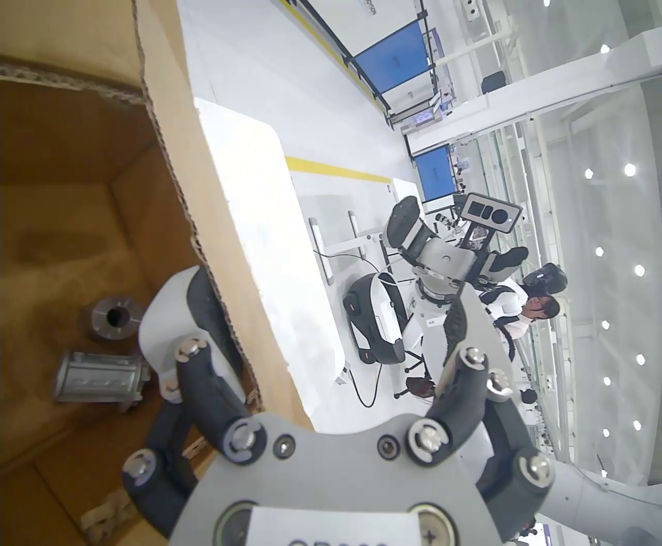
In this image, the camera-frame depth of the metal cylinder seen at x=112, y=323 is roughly 20.2 centimetres.
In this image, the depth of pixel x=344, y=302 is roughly 196.7 centimetres.
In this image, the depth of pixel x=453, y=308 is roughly 11.3 centimetres.
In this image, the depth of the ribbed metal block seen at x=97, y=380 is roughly 18.6 centimetres.
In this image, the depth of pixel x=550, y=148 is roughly 472.0 centimetres.
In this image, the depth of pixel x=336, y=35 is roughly 279.1 centimetres.
